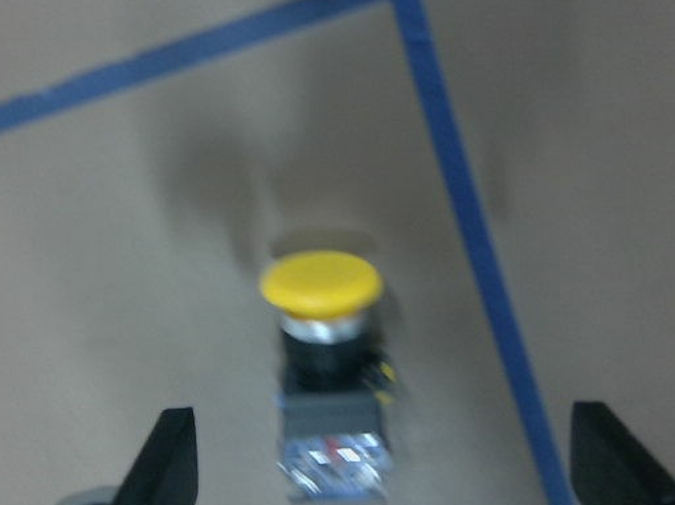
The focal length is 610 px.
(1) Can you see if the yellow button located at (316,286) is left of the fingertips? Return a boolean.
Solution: true
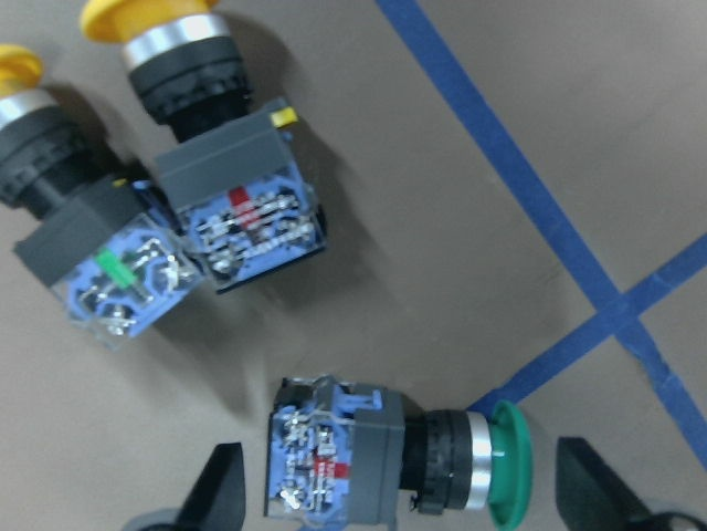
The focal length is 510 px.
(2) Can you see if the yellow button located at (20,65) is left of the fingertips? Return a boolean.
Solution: true
